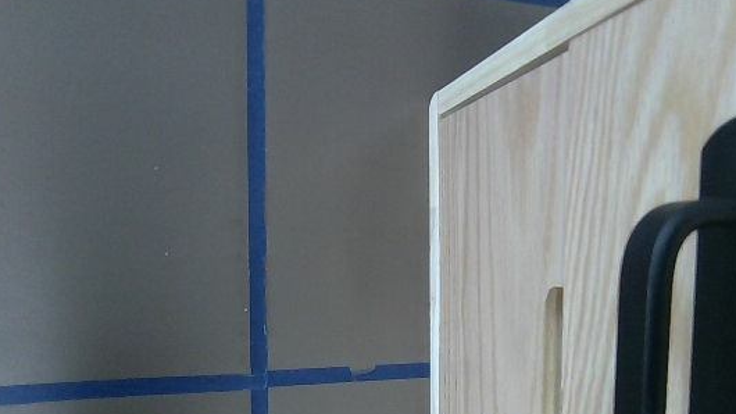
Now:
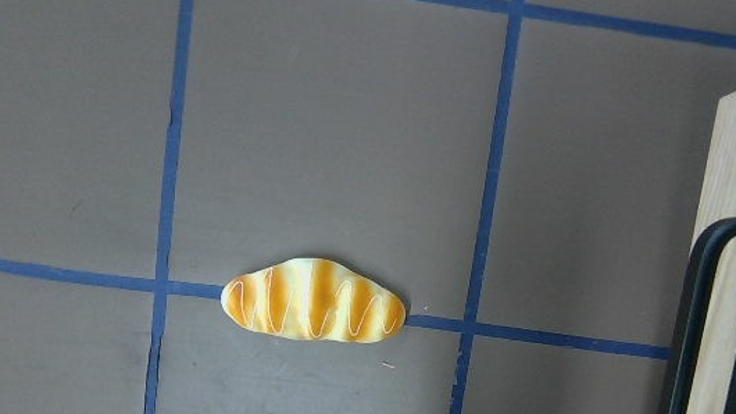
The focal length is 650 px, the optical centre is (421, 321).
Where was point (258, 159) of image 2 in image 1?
out of view
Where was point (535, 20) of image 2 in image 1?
out of view
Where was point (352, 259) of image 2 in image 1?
out of view
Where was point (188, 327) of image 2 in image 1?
out of view
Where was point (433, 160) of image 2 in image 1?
out of view
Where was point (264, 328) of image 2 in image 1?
out of view
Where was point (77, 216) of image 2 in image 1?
out of view
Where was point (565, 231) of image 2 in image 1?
out of view
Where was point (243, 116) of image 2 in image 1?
out of view
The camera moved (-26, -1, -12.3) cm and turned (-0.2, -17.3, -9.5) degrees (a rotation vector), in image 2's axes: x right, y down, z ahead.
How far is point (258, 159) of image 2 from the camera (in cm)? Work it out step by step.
Same point in image 1: out of view, so can't triangulate
Estimated depth ≈ 49.2 cm
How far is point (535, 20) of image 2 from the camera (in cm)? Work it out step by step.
Same point in image 1: out of view, so can't triangulate
Estimated depth ≈ 48.0 cm
